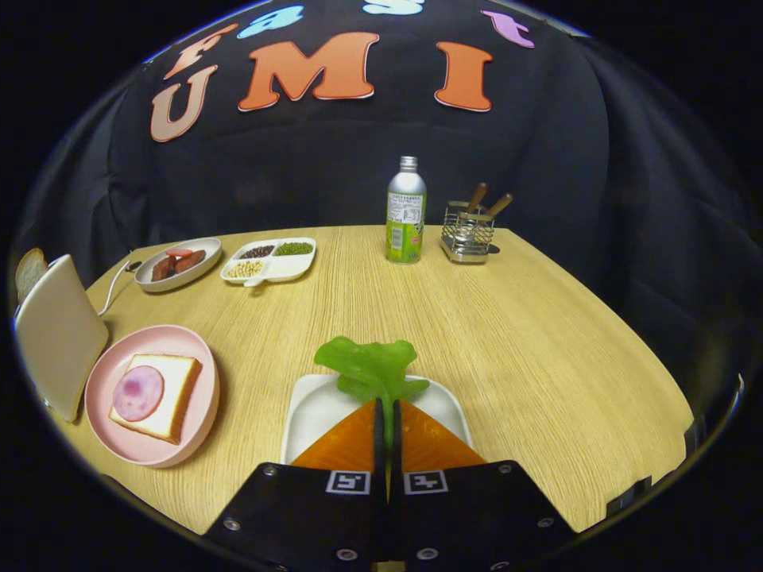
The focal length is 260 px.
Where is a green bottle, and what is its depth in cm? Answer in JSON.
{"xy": [405, 214], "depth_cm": 40.9}
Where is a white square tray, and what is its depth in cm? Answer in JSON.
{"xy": [319, 405], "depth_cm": 20.3}
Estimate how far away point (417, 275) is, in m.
0.439
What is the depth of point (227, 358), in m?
0.250
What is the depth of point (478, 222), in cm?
43.0
